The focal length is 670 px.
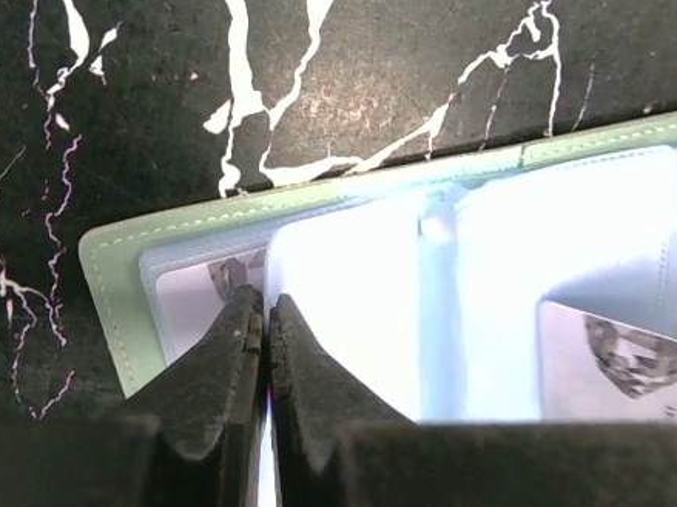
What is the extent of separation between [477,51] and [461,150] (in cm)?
2.3

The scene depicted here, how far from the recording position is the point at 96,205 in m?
0.141

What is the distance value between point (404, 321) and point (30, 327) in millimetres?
93

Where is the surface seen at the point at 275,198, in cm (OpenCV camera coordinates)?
(-1.4, -1.3, 14.9)

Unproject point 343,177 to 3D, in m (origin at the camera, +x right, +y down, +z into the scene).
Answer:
(0.001, -0.017, 0.151)

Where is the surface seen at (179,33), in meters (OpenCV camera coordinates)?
(-0.031, -0.043, 0.127)

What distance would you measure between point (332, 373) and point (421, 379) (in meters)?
0.092

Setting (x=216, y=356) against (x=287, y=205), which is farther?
(x=287, y=205)

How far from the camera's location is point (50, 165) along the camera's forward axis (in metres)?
0.134

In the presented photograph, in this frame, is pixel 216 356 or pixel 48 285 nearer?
pixel 216 356

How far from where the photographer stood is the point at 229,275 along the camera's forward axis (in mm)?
156

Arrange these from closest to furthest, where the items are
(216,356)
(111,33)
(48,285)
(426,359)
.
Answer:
(216,356)
(111,33)
(48,285)
(426,359)

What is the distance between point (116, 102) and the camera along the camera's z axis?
13.1 centimetres

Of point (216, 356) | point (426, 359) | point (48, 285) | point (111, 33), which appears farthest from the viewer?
point (426, 359)

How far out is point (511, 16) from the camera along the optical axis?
142 mm

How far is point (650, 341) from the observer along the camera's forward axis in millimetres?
162

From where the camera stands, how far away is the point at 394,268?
0.166 meters

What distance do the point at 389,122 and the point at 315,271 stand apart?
4.0 cm

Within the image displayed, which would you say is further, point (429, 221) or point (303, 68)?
point (429, 221)

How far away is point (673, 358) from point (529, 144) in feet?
0.192

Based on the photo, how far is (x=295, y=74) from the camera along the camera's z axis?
137 mm

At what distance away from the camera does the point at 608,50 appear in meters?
0.151

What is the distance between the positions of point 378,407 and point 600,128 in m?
0.105
